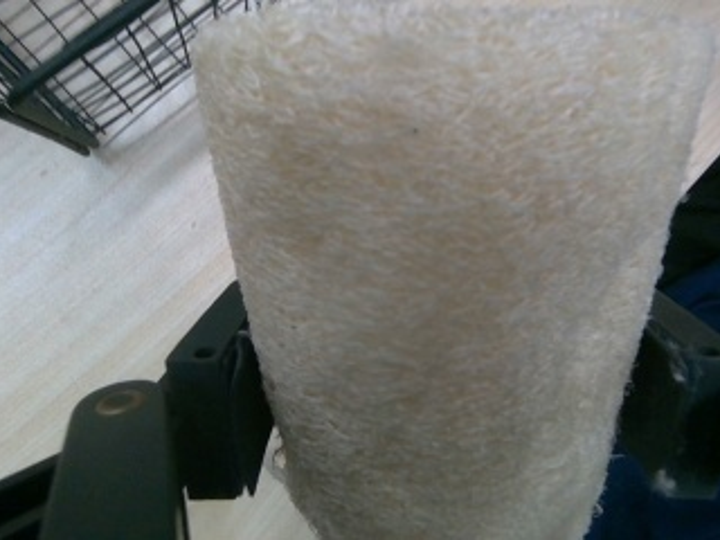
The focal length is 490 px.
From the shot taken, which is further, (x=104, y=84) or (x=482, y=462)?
(x=104, y=84)

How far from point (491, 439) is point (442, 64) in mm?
44

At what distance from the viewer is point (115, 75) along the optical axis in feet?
0.61

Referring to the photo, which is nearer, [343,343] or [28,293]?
[343,343]

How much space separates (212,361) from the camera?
0.07 metres

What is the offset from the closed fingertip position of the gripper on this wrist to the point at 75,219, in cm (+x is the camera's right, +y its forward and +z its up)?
(-12.3, 7.6, 2.6)

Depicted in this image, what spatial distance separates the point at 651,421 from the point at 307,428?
0.175ft

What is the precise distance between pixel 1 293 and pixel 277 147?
186 millimetres

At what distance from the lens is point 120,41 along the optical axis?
0.18 m

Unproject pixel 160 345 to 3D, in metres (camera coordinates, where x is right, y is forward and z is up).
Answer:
(-0.080, 0.199, -0.030)

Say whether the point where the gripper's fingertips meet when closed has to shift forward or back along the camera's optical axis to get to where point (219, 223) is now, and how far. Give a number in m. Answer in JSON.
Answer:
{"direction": "forward", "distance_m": 0.089}

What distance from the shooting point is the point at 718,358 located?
0.07m

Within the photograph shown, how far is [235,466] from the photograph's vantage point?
0.07 m

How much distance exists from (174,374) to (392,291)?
0.04 metres

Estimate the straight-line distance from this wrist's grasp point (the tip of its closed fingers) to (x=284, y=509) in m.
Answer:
0.15

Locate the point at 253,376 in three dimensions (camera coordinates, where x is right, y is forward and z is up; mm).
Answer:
(-17, 79, -17)

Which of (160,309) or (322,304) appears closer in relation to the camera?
(322,304)

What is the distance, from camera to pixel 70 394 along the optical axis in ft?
0.63

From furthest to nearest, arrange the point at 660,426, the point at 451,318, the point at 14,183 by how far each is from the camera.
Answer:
the point at 14,183 → the point at 660,426 → the point at 451,318

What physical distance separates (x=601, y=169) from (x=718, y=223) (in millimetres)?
355

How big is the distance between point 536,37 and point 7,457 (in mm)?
229

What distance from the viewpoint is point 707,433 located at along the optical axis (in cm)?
6.8

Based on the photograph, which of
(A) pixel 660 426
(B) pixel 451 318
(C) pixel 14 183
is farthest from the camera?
(C) pixel 14 183

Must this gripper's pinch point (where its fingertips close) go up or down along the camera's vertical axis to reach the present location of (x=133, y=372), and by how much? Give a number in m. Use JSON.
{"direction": "down", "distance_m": 0.034}

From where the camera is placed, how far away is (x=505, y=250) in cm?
4.8

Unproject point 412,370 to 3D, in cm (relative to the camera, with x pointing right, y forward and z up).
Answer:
(0.6, 5.5, -1.1)

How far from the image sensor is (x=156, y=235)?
195 millimetres
